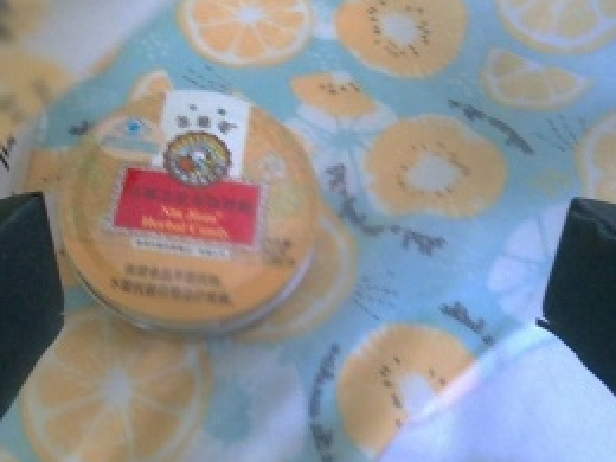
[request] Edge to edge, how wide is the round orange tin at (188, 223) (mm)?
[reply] 69 mm
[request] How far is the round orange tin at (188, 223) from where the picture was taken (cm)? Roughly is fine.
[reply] 14 cm
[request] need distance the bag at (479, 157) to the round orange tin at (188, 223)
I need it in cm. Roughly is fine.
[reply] 10 cm
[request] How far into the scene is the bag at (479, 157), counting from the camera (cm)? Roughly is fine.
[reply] 17 cm
